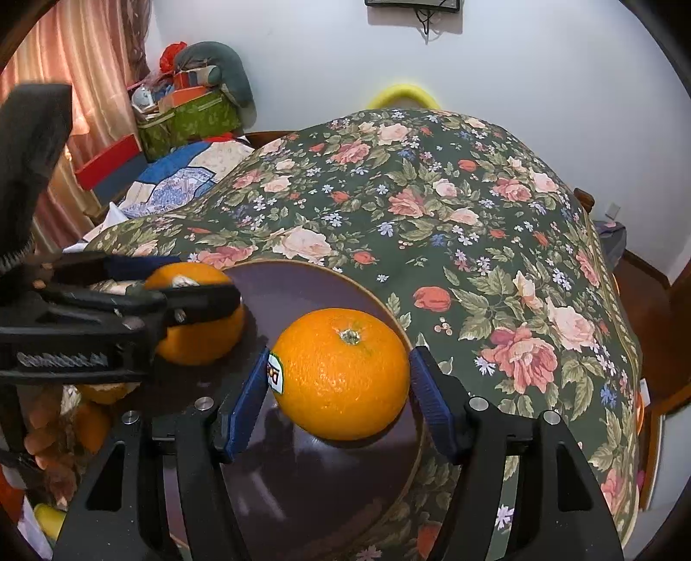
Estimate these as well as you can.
How much more depth does the surface at (374, 83) have than the surface at (407, 259), in cm?
Answer: 75.7 centimeters.
how far away is the surface at (206, 297) from the camera in this shot
Give it in cm.
Answer: 11.2 centimeters.
Distance of the surface at (361, 184) from the lens, in cm?
Answer: 33.5 centimeters.
Tell me how far into the scene the surface at (160, 133) sits, measured from the camera. Give it in cm.
Answer: 108.9 centimeters.
depth from camera for the surface at (319, 296)
Give it in cm.
Answer: 16.7 centimeters.
